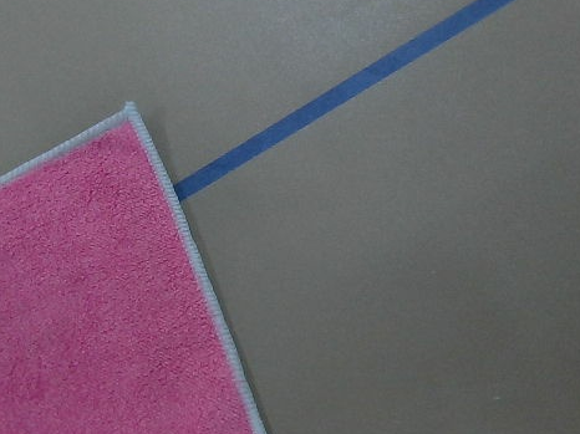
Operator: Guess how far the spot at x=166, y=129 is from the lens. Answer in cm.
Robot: 31.7 cm
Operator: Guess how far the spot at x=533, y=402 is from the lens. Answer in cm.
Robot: 25.8 cm
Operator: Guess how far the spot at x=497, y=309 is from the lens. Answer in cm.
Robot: 26.8 cm
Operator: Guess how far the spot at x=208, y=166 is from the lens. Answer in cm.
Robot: 30.9 cm
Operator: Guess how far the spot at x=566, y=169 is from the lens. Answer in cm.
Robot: 27.2 cm
